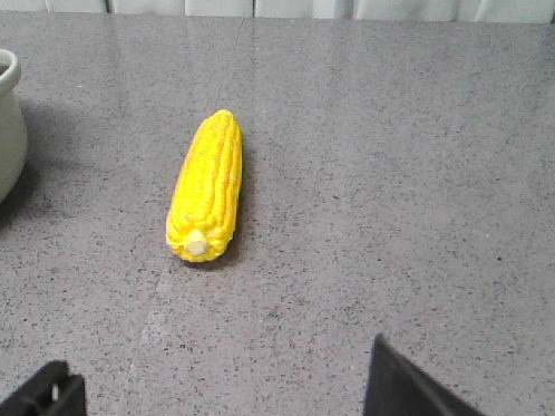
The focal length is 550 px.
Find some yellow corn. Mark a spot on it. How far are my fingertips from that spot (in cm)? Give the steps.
Where the fingertips would meet: pixel (225, 396), depth: about 11.7 cm
Yellow corn: pixel (204, 208), depth: about 37.2 cm
Ahead = object depth - fingertip depth = 37.2 - 11.7 = 25.5 cm
Right of the fingertips: about -0.8 cm
Down from the fingertips: about -5.8 cm
Straight-line distance = sqrt(ahead^2 + right^2 + down^2) = sqrt(25.5^2 + (-0.8)^2 + (-5.8)^2) = 26.2 cm
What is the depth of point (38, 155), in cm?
50.9
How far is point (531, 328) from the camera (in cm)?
34.5
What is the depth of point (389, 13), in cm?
68.0
